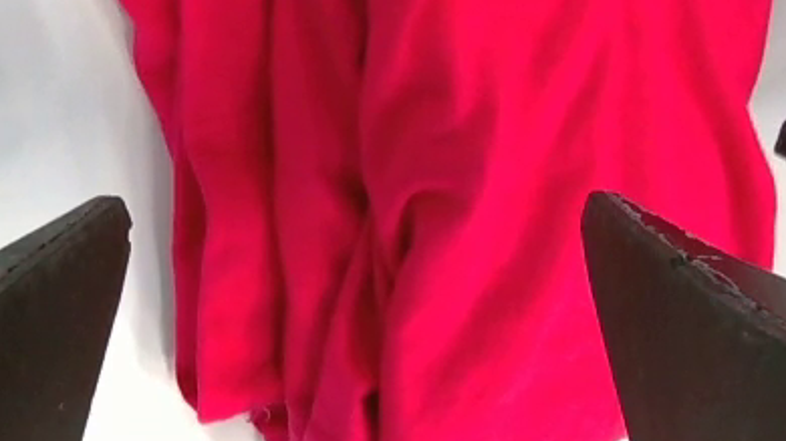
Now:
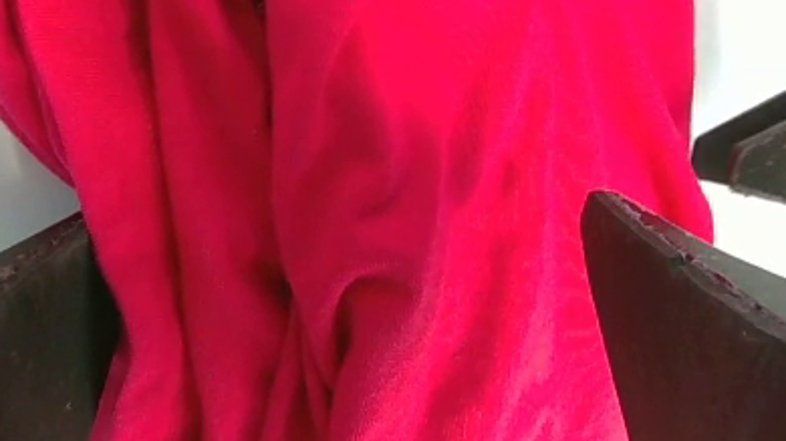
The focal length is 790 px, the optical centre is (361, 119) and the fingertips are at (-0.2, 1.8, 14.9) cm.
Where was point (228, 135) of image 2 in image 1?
[327, 68]
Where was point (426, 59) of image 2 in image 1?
[498, 20]
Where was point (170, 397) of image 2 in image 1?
[259, 265]
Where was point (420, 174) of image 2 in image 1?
[484, 114]
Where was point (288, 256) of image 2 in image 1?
[367, 166]
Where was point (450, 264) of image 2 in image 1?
[505, 193]
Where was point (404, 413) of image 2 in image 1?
[452, 307]
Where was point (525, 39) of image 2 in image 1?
[594, 12]
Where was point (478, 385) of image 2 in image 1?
[522, 299]
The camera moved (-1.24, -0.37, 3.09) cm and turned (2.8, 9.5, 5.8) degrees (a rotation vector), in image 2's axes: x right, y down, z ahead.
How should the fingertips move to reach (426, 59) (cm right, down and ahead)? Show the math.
Match in image 1: (498, 20)
Lens distortion: small
With the camera's turn undone = (498, 20) rotated by (-2.8, -9.5, -5.8) degrees = (357, 54)
Parallax in x = 357 − 426 = -69 px
Pixels from centre = 357 − 361 = -4 px
Depth = (focal length × move right − pixels from centre × move ahead) ÷ parallax = (790 × (-1.24) − (-4) × 3.09) ÷ (-69) = (-979.6 − (-12.36)) ÷ (-69) = -967.24 ÷ (-69) = 14.0 cm
Right of the camera = (x − centre x) × depth ÷ focal length = (426 − 361) × 14.0 ÷ 790 = 1.2 cm
Down from the camera = (y − centre y) × depth ÷ focal length = (59 − 119) × 14.0 ÷ 790 = -1.1 cm
Offset = (right, down, depth) − fingertips = (1.2, -1.1, 14.0) − (-0.2, 1.8, 14.9) = (1.4, -2.9, -0.9) cm
Between the fingers? no
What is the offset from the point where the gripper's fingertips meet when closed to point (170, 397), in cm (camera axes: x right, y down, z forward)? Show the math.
Match in image 1: (259, 265)
Lens distortion: small
With the camera's turn undone = (259, 265) rotated by (-2.8, -9.5, -5.8) degrees = (138, 328)
Parallax in y = 328 − 397 = -69 px
Pixels from centre = 328 − 119 = 209 px
Depth = (focal length × move down − pixels from centre × move ahead) ÷ parallax = (790 × (-0.37) − 209 × 3.09) ÷ (-69) = (-292.3 − 645.81) ÷ (-69) = -938.11 ÷ (-69) = 13.6 cm
Right of the camera = (x − centre x) × depth ÷ focal length = (170 − 361) × 13.6 ÷ 790 = -3.3 cm
Down from the camera = (y − centre y) × depth ÷ focal length = (397 − 119) × 13.6 ÷ 790 = 4.8 cm
Offset = (right, down, depth) − fingertips = (-3.3, 4.8, 13.6) − (-0.2, 1.8, 14.9) = (-3.1, 3.0, -1.3) cm
Between the fingers? maybe
